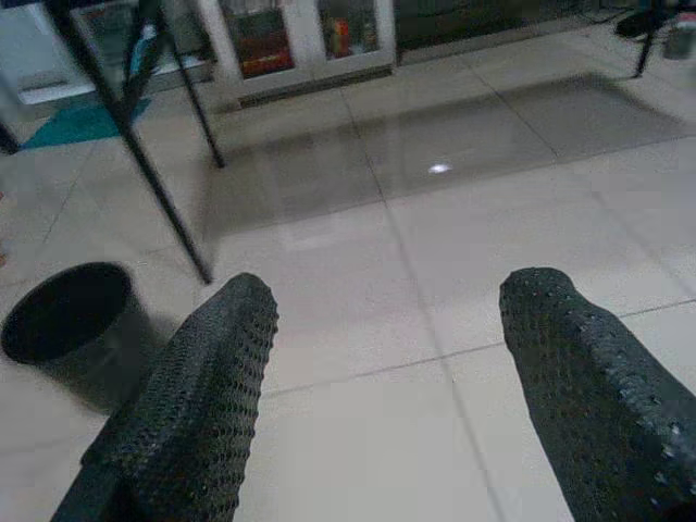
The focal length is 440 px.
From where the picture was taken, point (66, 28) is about 0.736 meters away.
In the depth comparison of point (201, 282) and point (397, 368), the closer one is point (397, 368).
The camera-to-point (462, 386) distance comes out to 0.875 meters.
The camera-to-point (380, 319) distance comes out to 1.012 meters.
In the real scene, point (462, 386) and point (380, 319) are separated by 0.236 meters, point to point.
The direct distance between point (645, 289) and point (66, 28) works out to 1.217 meters.
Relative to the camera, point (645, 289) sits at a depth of 0.961 meters.
